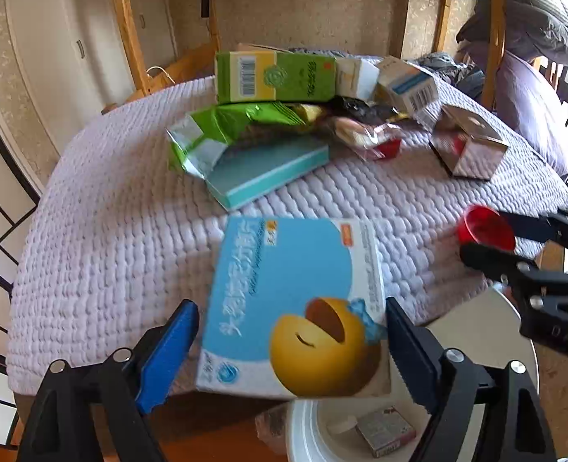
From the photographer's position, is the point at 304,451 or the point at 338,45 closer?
the point at 304,451

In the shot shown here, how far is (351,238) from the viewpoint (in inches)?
4.76

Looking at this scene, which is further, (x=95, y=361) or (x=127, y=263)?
(x=127, y=263)

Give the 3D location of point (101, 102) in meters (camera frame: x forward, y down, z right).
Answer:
(1.151, -0.830, -1.161)

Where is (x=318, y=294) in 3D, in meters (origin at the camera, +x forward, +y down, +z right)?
(0.104, 0.026, 0.014)

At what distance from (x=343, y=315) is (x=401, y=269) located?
0.201 ft

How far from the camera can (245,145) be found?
0.193m

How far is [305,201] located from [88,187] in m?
0.218

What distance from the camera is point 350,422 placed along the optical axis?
0.323 metres

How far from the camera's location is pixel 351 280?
10.8 centimetres

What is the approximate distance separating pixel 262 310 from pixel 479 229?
16.1cm

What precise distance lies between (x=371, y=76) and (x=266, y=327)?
0.218 m

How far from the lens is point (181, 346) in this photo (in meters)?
0.088

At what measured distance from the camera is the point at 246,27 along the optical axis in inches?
69.20

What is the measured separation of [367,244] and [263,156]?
0.101m

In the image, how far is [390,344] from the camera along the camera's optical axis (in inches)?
3.52

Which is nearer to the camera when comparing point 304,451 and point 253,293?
point 253,293

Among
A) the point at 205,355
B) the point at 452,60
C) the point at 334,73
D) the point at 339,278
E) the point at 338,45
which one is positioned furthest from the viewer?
the point at 338,45

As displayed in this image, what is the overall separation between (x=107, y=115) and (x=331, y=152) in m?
0.370

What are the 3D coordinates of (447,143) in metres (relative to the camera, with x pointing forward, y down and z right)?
(0.181, -0.079, 0.143)

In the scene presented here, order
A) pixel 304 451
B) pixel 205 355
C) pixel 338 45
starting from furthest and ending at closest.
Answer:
pixel 338 45, pixel 304 451, pixel 205 355

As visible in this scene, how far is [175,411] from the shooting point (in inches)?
3.82

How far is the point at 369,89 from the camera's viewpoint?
195mm
